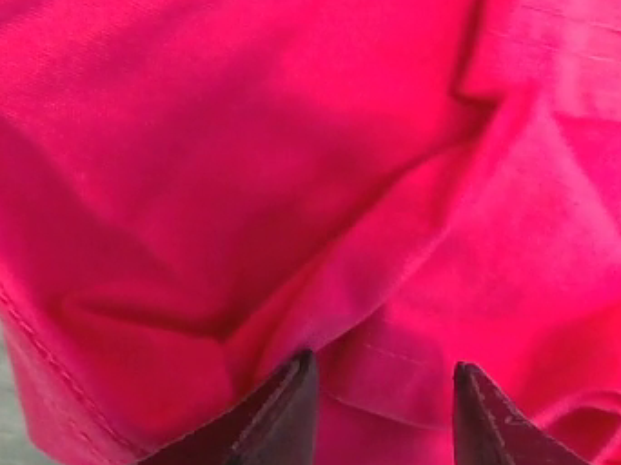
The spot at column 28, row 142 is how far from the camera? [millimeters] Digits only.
131

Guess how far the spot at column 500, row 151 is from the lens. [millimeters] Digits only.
146

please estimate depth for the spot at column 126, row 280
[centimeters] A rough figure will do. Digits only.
14

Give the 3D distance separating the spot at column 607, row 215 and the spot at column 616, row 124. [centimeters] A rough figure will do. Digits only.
2

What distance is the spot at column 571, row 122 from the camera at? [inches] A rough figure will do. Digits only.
6

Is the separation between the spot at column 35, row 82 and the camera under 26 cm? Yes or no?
Yes

